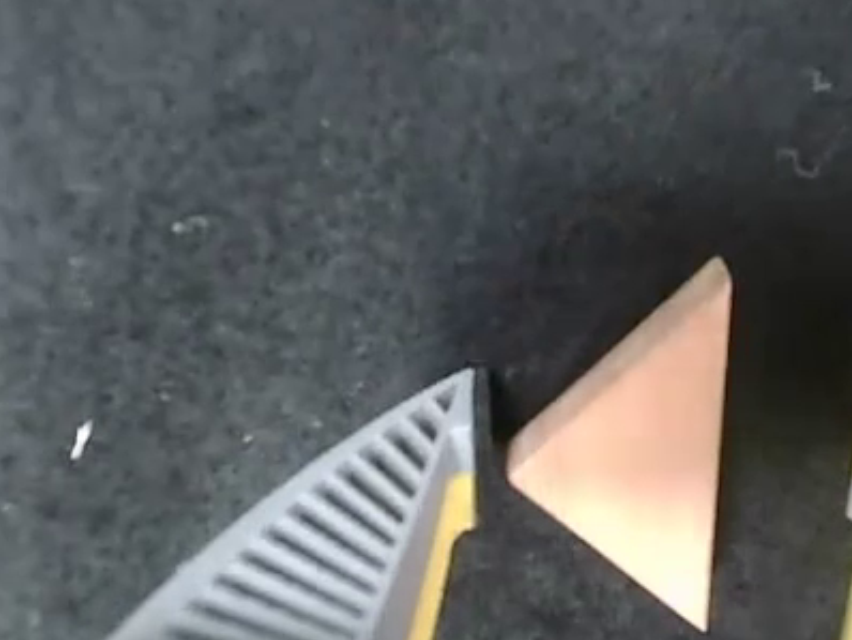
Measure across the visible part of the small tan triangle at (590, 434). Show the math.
Real span ~ 2.3 cm
Endpoints: (520, 430), (719, 444)
Span in the image = sqrt((719 - 520)**2 + (444 - 430)**2) = 199 px
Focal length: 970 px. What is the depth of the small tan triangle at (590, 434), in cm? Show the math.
Depth = focal length * real span / span in the image = 970 * 2.3 / 199 = 11.2 cm
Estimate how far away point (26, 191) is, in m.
0.096
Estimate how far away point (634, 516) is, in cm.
11.6
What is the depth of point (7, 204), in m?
0.097
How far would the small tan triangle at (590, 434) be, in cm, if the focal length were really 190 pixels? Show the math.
Depth = focal length * real span / span in the image = 190 * 2.3 / 199 = 2.2 cm
